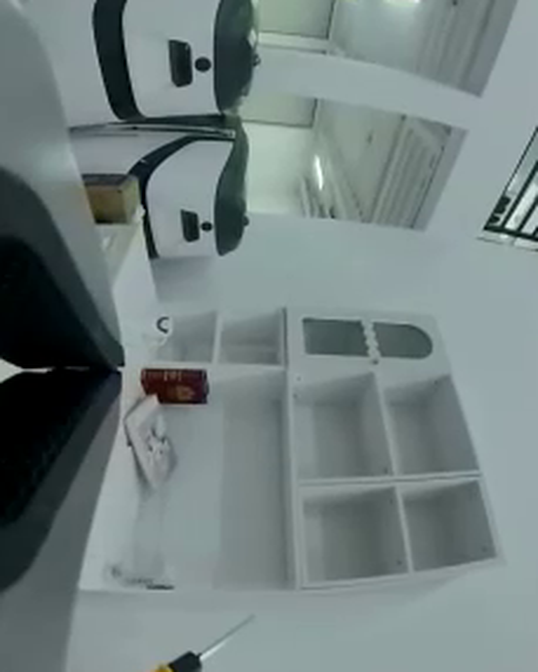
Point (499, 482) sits 126 centimetres from the camera.
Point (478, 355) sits 173 centimetres from the camera.
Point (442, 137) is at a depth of 251 centimetres.
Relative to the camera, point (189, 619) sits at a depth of 92 centimetres.
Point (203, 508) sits 115 centimetres from the camera.
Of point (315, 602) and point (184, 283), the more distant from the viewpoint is point (184, 283).
